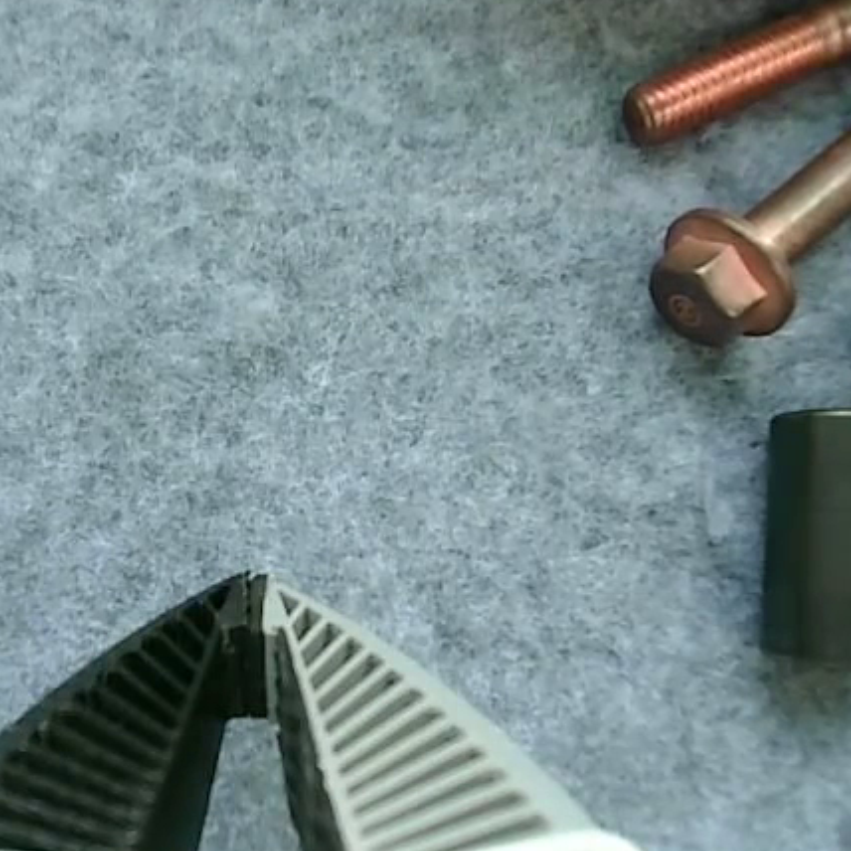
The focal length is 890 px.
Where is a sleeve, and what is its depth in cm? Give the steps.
Position in the image: (838, 535)
Edges: (836, 664), (842, 409)
Apparent span = √((842 - 836)² + (664 - 409)²) = 255 px
Physical span ≈ 3.3 cm
Distance = focal length · physical span / apparent span = 890 · 3.3 / 255 = 11.5 cm
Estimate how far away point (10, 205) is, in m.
0.137
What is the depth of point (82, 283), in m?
0.136
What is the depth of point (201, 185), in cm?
13.7
